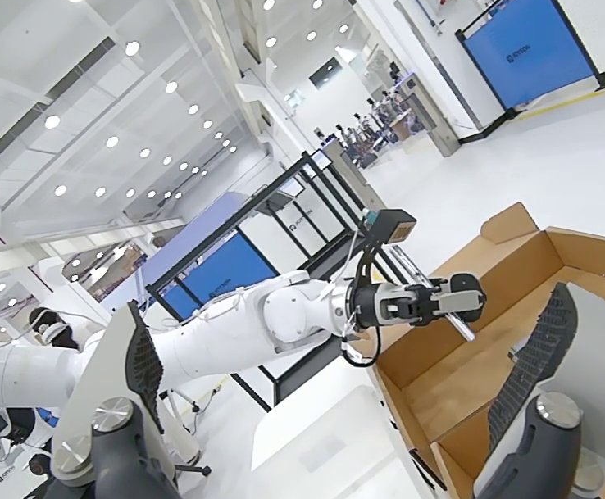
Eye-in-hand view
Does the camera see the spot at pixel [238, 32] from a shorter distance than the spot at pixel [548, 433]? Write 1 for yes and 0 for no. 0
is the spot at pixel [199, 87] more distant from the lens than the spot at pixel [458, 252]
Write 1 for yes and 0 for no. 1
Tell me the distance from the viewpoint to the spot at pixel [434, 348]. Answer in centimeters. 57 centimeters.
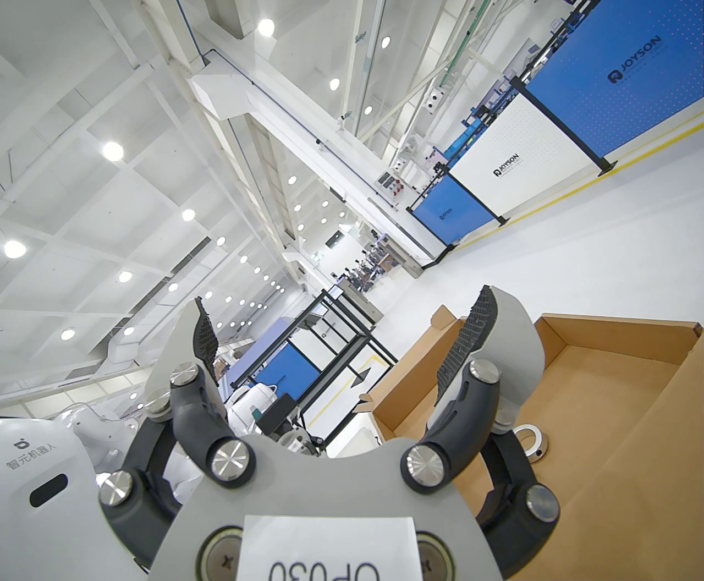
Does the camera see the spot at pixel [168, 114] from a shorter distance than the spot at pixel [258, 242]? Write 1 for yes and 0 for no. 1
is the spot at pixel [98, 53] more distant from the lens than the spot at pixel [502, 38]
Write 1 for yes and 0 for no. 0
Tell me the distance from the viewpoint to the spot at pixel [562, 177]. Answer in centimeters. 284 centimeters.
